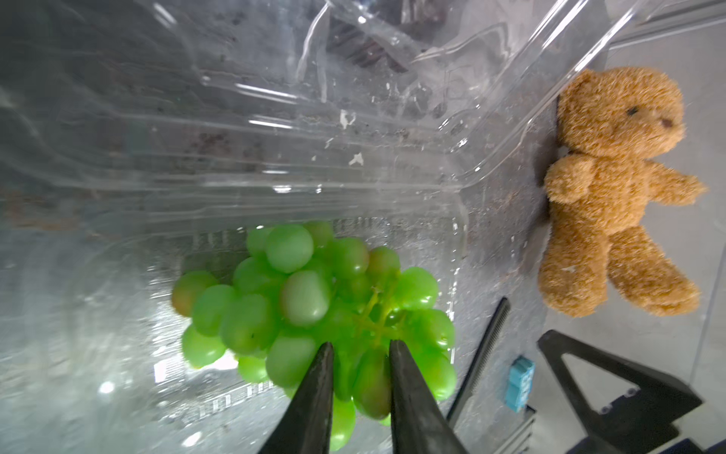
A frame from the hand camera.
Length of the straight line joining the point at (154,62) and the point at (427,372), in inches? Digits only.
6.1
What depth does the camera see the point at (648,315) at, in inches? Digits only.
16.7
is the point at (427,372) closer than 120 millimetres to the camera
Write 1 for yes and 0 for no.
1
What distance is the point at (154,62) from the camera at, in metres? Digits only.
0.100
